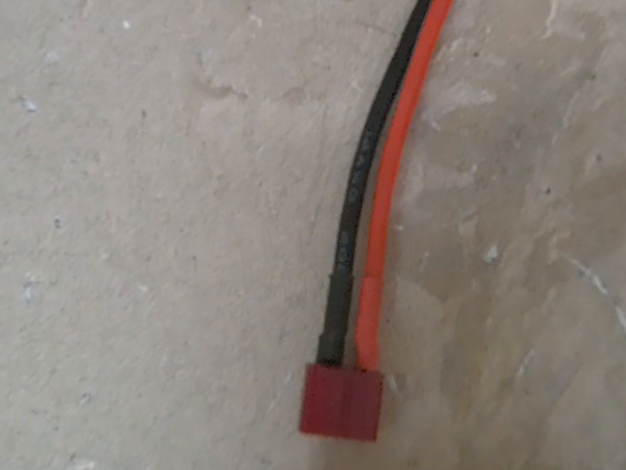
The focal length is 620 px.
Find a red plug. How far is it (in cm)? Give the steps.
Position in the image: (341, 401)
Edge pixels: (302, 397), (381, 408)
Size in the image = √((381 - 302)² + (408 - 397)²) = 80 px
Physical size ≈ 1.4 cm
Depth = focal length × physical size / size in the image = 620 × 1.4 / 80 = 10.8 cm
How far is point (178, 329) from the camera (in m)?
0.117
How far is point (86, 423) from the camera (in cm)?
11.6
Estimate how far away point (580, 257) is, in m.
0.112
